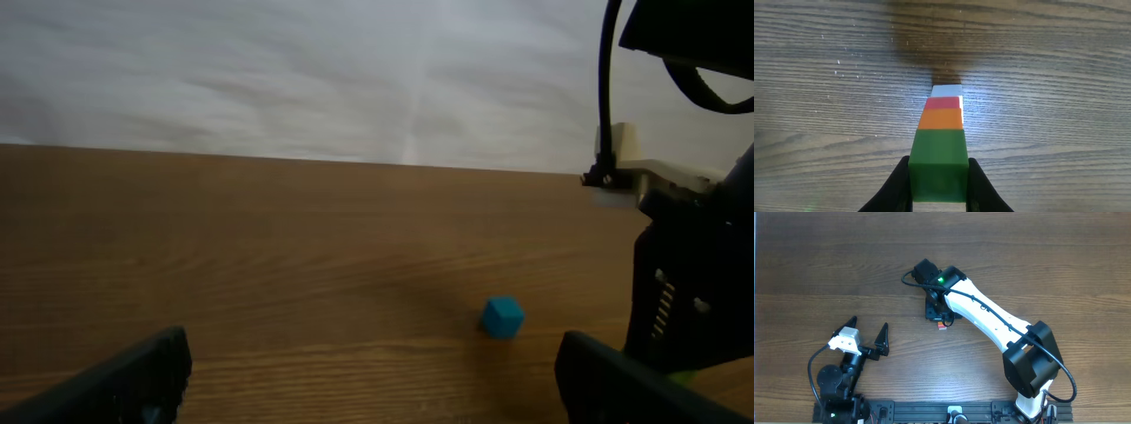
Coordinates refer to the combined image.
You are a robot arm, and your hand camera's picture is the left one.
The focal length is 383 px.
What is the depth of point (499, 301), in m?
0.365
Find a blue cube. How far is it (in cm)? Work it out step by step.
Location: (503, 317)
Opposite edges: (502, 297), (502, 338)
Span in pixels = 338 − 297 = 41 px
Real span ≈ 3.8 cm
Distance = focal length × real span / span in pixels = 383 × 3.8 / 41 = 35.5 cm
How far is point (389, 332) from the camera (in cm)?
34.4
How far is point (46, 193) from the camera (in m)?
0.444
